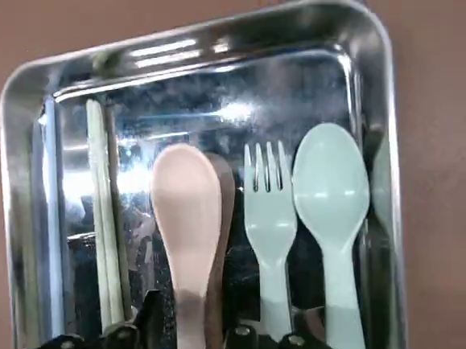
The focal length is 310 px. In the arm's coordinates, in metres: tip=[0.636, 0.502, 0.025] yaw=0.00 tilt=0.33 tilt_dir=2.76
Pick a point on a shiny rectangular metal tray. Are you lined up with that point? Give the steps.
Shiny rectangular metal tray: pixel (262, 75)
Going straight down, the gripper lands at: (192, 303)
Gap right in the image ≈ 0.035 m
Gap up in the image ≈ 0.114 m
Image right, in the arm's axes = (cos(yaw), sin(yaw)) = (cos(0.00), sin(0.00)) = (1.000, 0.000)
Image up, in the arm's axes = (-sin(yaw), cos(yaw)) = (0.000, 1.000)
Move = gap right × image right + gap up × image up = 0.035 × (1.000, 0.000) + 0.114 × (0.000, 1.000) = (0.035, 0.114) m
Goal = tip + move = (0.636, 0.502) + (0.035, 0.114) = (0.671, 0.616) m
Length of the move = √(0.035² + 0.114²) = 0.119 m
Lined up (within 0.02 m)? 0.119 ≥ 0.02, so no
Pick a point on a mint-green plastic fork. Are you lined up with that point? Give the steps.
Mint-green plastic fork: pixel (270, 213)
Going straight down, the gripper lands at: (192, 303)
Gap right in the image ≈ 0.038 m
Gap up in the image ≈ 0.045 m
Image right, in the arm's axes = (cos(yaw), sin(yaw)) = (cos(0.00), sin(0.00)) = (1.000, 0.000)
Image up, in the arm's axes = (-sin(yaw), cos(yaw)) = (0.000, 1.000)
Move = gap right × image right + gap up × image up = 0.038 × (1.000, 0.000) + 0.045 × (0.000, 1.000) = (0.038, 0.045) m
Goal = tip + move = (0.636, 0.502) + (0.038, 0.045) = (0.674, 0.547) m
Length of the move = √(0.038² + 0.045²) = 0.059 m
Lined up (within 0.02 m)? 0.059 ≥ 0.02, so no
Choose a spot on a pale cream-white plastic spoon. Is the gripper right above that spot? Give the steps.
Pale cream-white plastic spoon: pixel (186, 189)
Going straight down, the gripper lands at: (192, 303)
Gap right in the image ≈ 0.006 m
Gap up in the image ≈ 0.056 m
Image right, in the arm's axes = (cos(yaw), sin(yaw)) = (cos(0.00), sin(0.00)) = (1.000, 0.000)
Image up, in the arm's axes = (-sin(yaw), cos(yaw)) = (0.000, 1.000)
Move = gap right × image right + gap up × image up = 0.006 × (1.000, 0.000) + 0.056 × (0.000, 1.000) = (0.006, 0.056) m
Goal = tip + move = (0.636, 0.502) + (0.006, 0.056) = (0.642, 0.558) m
Length of the move = √(0.006² + 0.056²) = 0.056 m
Lined up (within 0.02 m)? 0.056 ≥ 0.02, so no
